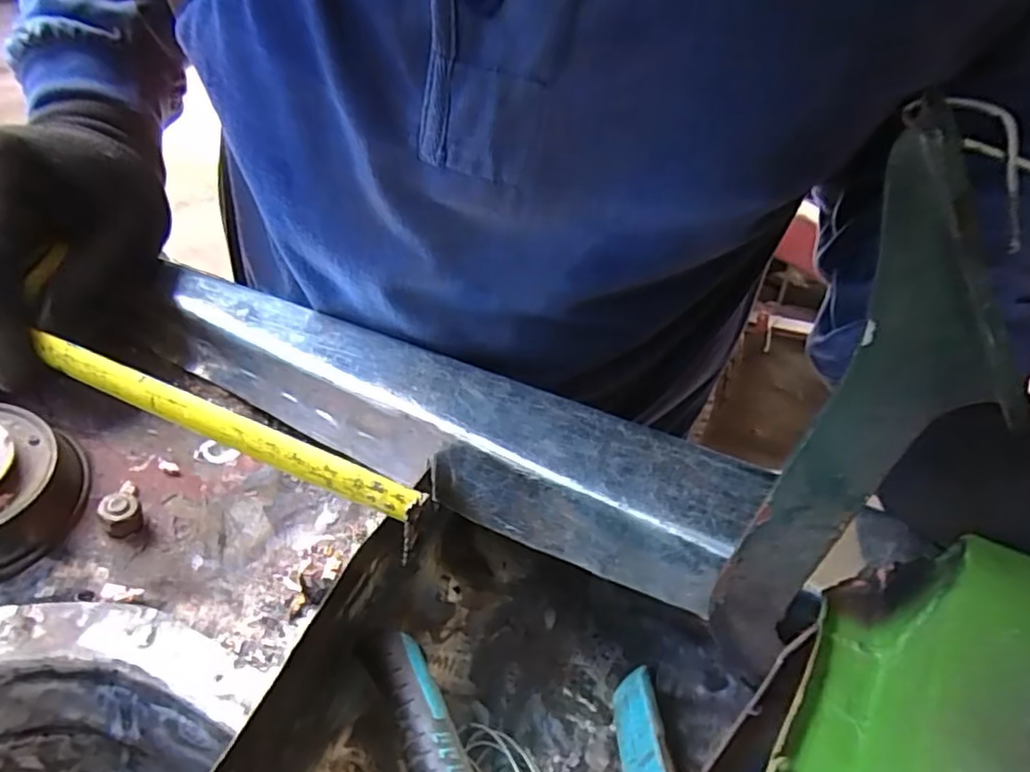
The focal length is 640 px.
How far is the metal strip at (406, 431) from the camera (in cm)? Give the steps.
Endpoints: (150, 308), (737, 542)
Actual span: about 28.7 cm
Apparent span = sqrt((737 - 150)^2 + (542 - 308)^2) = 632 px
Distance = focal length * actual span / apparent span = 640 * 28.7 / 632 = 29.1 cm
